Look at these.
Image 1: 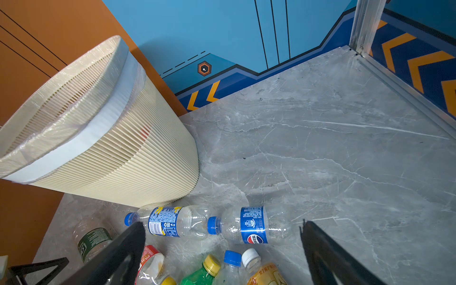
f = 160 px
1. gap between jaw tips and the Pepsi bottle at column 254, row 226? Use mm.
approx. 207 millimetres
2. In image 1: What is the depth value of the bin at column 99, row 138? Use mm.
approx. 227 millimetres
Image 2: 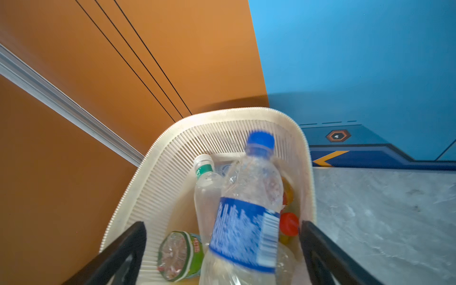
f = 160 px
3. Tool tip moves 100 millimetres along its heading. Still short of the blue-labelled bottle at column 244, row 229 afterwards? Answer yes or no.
no
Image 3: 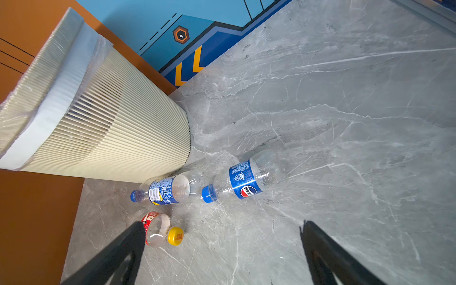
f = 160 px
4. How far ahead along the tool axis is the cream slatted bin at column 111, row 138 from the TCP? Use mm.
approx. 183 millimetres
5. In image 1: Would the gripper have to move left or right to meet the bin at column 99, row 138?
left
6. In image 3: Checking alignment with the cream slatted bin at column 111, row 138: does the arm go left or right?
left
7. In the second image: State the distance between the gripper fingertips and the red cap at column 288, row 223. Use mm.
approx. 186 millimetres
